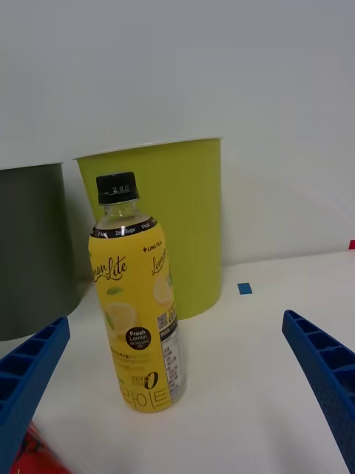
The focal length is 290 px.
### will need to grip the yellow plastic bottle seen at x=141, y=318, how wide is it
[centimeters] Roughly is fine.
Just about 6 cm.

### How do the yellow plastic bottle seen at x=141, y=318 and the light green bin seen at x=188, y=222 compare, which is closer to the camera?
Looks like the yellow plastic bottle.

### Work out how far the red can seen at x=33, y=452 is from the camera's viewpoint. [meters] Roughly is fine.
About 0.18 m.

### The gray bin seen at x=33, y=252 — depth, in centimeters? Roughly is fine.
Looks like 39 cm.

